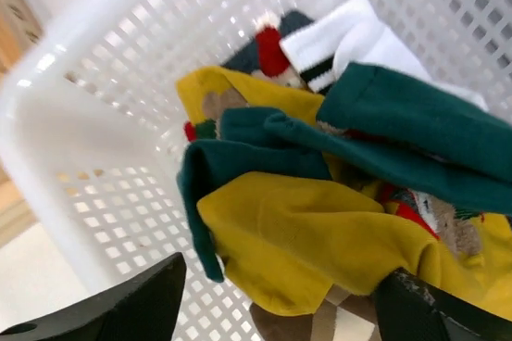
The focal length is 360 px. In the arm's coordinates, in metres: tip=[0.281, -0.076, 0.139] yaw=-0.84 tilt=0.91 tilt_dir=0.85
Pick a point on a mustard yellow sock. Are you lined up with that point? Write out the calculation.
Mustard yellow sock: at (304, 239)
Going straight down, the gripper lands at: (282, 254)
Error right in the picture ≈ 0.012 m
Error up in the picture ≈ 0.009 m
Picture right, in the arm's axes = (cos(yaw), sin(yaw)) = (cos(-0.84), sin(-0.84)) = (0.667, -0.745)
Picture up, in the arm's axes = (-sin(yaw), cos(yaw)) = (0.745, 0.667)
Move = error right × picture right + error up × picture up = 0.012 × (0.667, -0.745) + 0.009 × (0.745, 0.667) = (0.015, -0.003) m
Goal = tip + move = (0.281, -0.076) + (0.015, -0.003) = (0.296, -0.079) m
Distance to move = √(0.015² + (-0.003)²) = 0.015 m
Lined up (within 0.02 m)? 0.015 < 0.02, so yes
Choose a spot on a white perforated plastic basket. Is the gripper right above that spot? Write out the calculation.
White perforated plastic basket: at (72, 160)
Going straight down, the gripper lands at: (282, 254)
Error right in the picture ≈ -0.128 m
Error up in the picture ≈ 0.050 m
Picture right, in the arm's axes = (cos(yaw), sin(yaw)) = (cos(-0.84), sin(-0.84)) = (0.667, -0.745)
Picture up, in the arm's axes = (-sin(yaw), cos(yaw)) = (0.745, 0.667)
Move = error right × picture right + error up × picture up = -0.128 × (0.667, -0.745) + 0.050 × (0.745, 0.667) = (-0.048, 0.129) m
Goal = tip + move = (0.281, -0.076) + (-0.048, 0.129) = (0.233, 0.053) m
Distance to move = √((-0.048)² + 0.129²) = 0.138 m
Lined up (within 0.02 m)? 0.138 ≥ 0.02, so no
